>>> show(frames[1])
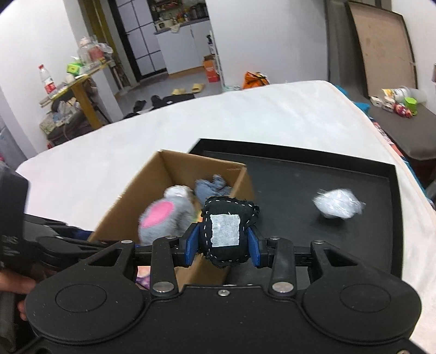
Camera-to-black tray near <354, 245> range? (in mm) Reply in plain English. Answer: About 234 millimetres from the camera.
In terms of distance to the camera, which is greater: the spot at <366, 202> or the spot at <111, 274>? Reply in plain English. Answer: The spot at <366, 202> lies farther out.
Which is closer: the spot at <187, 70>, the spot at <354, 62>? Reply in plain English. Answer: Going with the spot at <354, 62>.
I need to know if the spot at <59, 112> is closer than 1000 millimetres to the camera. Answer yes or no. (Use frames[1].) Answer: no
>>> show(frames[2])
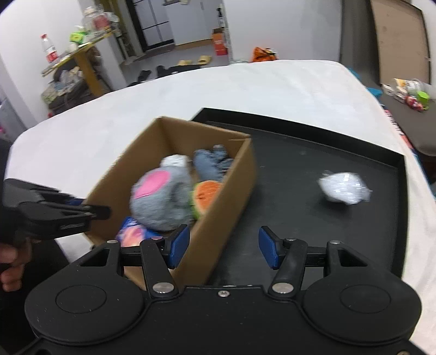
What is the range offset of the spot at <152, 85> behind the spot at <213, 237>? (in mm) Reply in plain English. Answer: 423 millimetres behind.
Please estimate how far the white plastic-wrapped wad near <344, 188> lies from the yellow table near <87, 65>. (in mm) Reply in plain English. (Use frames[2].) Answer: Just about 1406 millimetres.
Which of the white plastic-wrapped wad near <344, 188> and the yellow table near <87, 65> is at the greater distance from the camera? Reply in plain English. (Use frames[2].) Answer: Looks like the yellow table.
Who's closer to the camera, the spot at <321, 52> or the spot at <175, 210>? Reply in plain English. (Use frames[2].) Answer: The spot at <175, 210> is the nearer one.
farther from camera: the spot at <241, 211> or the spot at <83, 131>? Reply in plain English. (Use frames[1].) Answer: The spot at <83, 131> is the more distant one.
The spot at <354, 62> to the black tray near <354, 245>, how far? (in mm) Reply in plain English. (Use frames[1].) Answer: approx 686 millimetres
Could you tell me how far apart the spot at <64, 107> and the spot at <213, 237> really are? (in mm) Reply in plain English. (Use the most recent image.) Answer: Best guess: 1627 millimetres.
